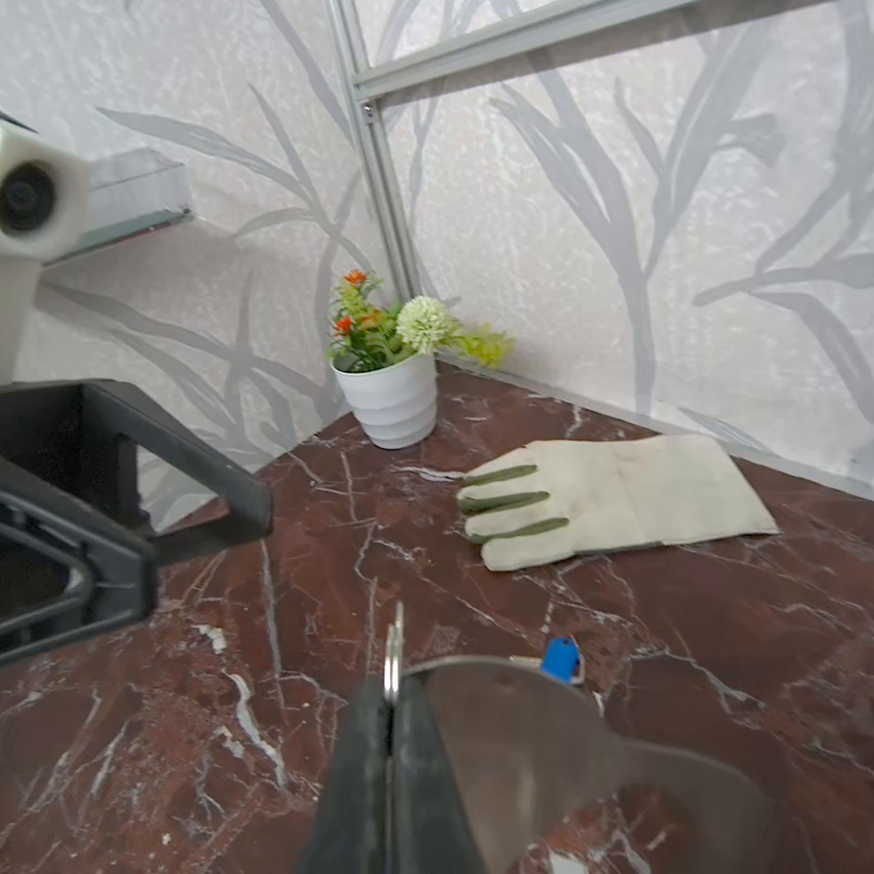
I'm trying to figure out if the ribbed white plant pot or the pale canvas glove is closer to the camera. Which?
1) the ribbed white plant pot
2) the pale canvas glove
2) the pale canvas glove

Ignore everything else; how wide is the ribbed white plant pot?
1) 0.195 metres
2) 0.060 metres
3) 0.108 metres
3) 0.108 metres

